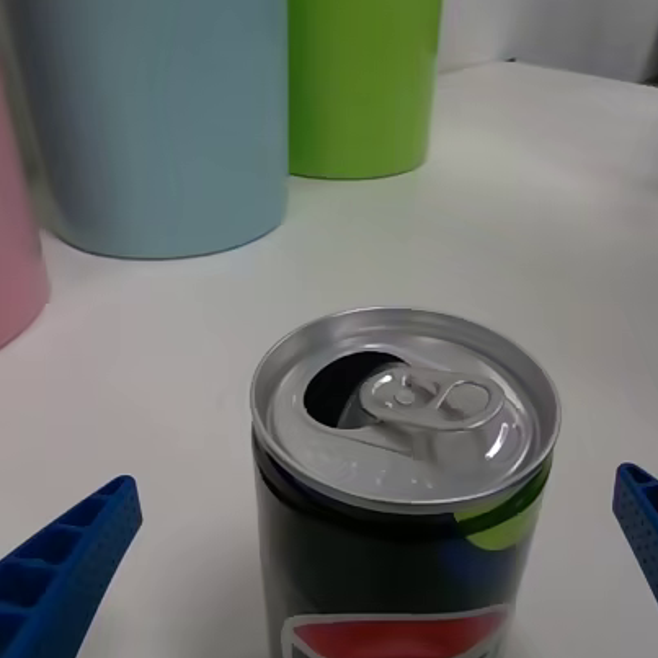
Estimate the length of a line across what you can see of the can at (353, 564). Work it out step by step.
True size: about 4.6 cm
Opposite edges: (262, 564), (524, 564)
Size in the image = 524 - 262 = 262 px
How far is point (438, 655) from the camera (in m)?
0.11
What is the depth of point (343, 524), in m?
0.09
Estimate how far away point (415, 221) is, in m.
0.43
